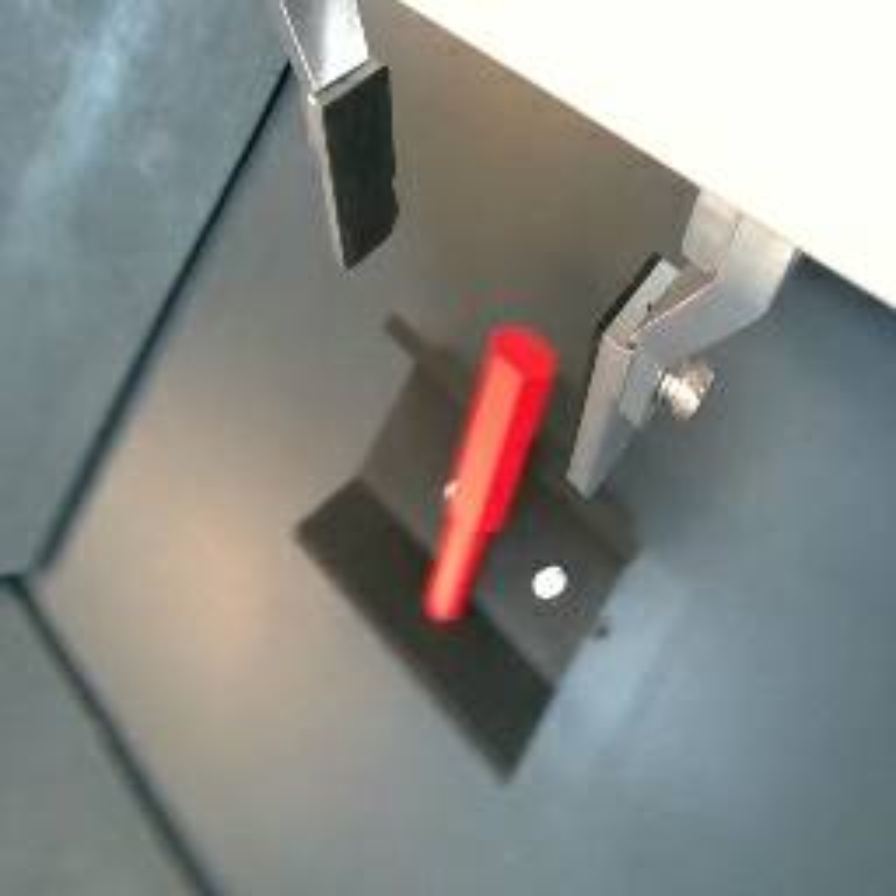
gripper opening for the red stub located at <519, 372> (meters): 0.02
